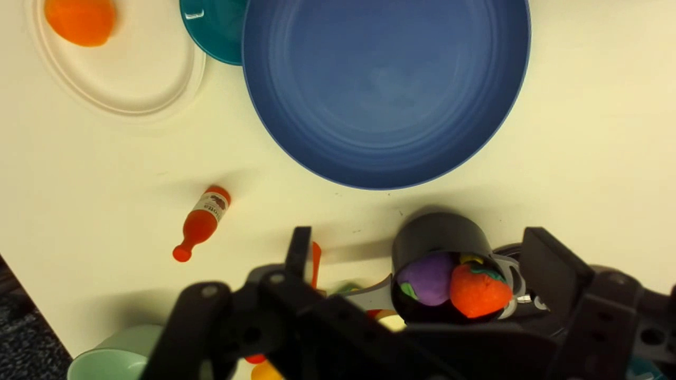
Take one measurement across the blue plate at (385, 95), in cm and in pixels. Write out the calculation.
Real size: about 24.6 cm
Edge pixels: (249, 95), (517, 95)
Size in the image = 517 - 249 = 268 px
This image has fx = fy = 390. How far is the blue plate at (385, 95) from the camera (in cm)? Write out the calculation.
Distance from the camera = focal length * real size / size in the image = 390 * 24.6 / 268 = 35.8 cm
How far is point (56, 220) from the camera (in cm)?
49.7
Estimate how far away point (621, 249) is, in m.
0.445
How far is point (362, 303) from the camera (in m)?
0.415
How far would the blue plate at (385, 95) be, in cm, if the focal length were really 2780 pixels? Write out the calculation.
Distance from the camera = focal length * real size / size in the image = 2780 * 24.6 / 268 = 255.2 cm
